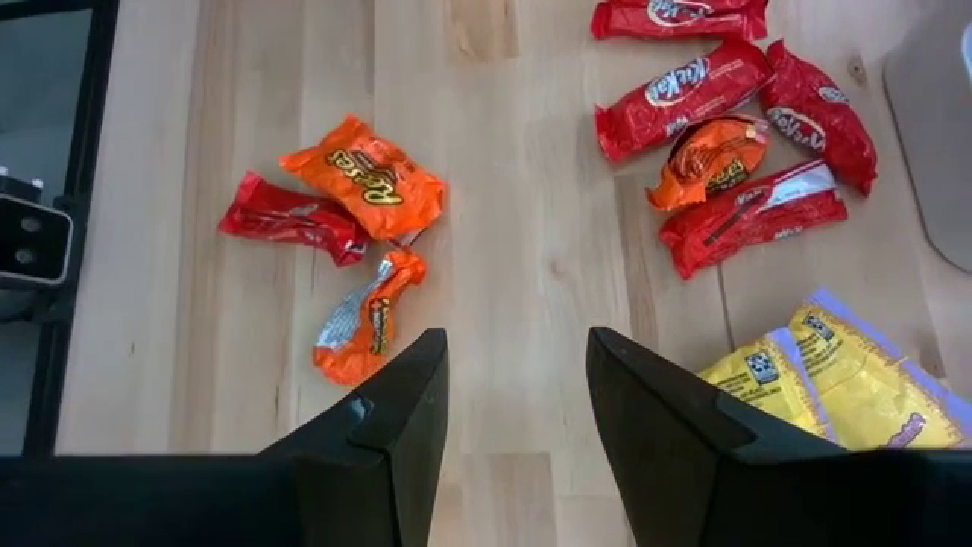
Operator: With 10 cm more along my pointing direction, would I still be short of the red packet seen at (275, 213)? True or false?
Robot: true
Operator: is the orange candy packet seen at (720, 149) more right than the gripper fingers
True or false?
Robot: true
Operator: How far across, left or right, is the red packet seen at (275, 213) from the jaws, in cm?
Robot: left: 12 cm
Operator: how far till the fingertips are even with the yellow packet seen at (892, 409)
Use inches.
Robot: 3 in
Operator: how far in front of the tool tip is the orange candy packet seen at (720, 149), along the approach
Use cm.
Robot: 14 cm
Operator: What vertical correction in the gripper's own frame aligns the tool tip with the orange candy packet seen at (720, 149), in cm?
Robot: up: 3 cm
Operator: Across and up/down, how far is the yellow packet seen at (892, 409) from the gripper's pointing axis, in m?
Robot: right: 0.16 m, down: 0.07 m
